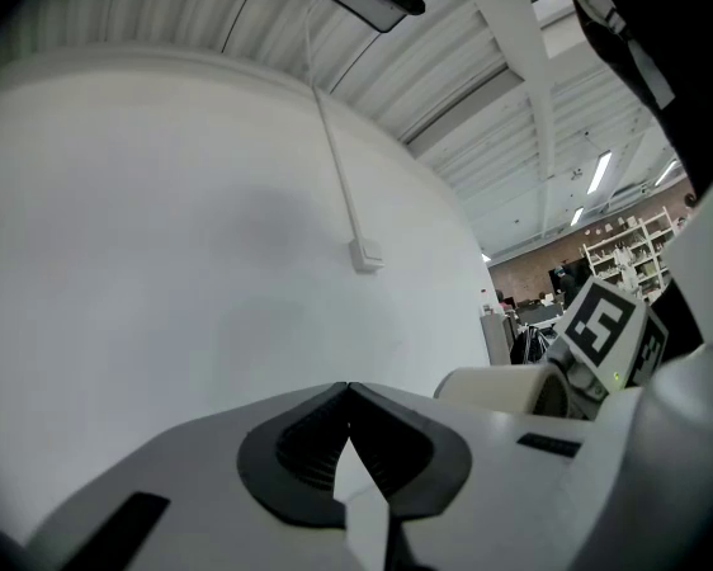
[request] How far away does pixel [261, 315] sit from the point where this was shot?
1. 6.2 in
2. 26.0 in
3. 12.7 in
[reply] 3
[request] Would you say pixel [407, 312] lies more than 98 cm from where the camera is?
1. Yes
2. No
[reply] 2
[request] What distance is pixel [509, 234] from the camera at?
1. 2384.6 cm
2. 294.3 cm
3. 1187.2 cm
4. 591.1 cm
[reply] 2
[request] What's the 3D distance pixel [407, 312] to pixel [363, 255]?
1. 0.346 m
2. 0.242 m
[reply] 2
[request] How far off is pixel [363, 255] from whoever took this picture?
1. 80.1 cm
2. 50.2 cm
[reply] 2
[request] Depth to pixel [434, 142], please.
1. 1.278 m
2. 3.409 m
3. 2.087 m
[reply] 1
